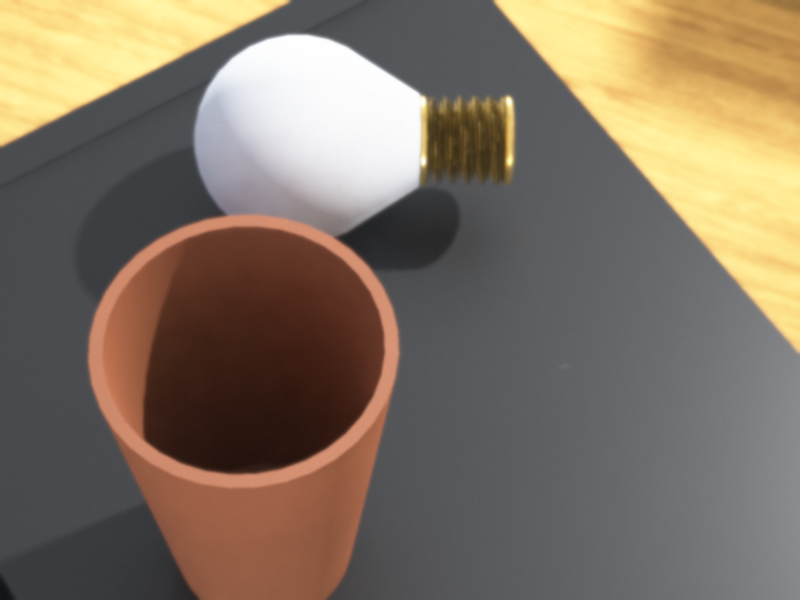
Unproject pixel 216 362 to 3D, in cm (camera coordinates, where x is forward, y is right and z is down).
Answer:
(45.7, -4.5, 1.5)

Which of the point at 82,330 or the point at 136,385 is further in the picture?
the point at 82,330

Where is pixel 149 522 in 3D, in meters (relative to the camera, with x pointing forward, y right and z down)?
(0.497, -0.067, 0.059)

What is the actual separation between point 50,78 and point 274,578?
5.641 feet

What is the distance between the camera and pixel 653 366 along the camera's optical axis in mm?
524

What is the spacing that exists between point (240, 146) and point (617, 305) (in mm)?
118

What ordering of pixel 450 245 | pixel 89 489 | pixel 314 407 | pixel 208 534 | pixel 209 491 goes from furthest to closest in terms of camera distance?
pixel 450 245, pixel 89 489, pixel 314 407, pixel 208 534, pixel 209 491

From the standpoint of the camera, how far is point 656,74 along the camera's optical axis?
2.120m

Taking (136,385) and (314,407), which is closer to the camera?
(136,385)

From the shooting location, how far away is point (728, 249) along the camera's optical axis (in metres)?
2.007

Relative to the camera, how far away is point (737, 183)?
204.9 centimetres

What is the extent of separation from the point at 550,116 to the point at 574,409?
0.099 m

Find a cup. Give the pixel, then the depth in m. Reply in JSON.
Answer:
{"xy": [248, 395], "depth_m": 0.473}

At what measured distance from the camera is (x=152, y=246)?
413mm

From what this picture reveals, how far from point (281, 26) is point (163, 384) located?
171mm

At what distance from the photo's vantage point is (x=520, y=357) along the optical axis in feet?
1.721

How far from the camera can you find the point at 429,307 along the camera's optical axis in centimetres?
53.2

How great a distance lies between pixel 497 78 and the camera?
0.572 meters
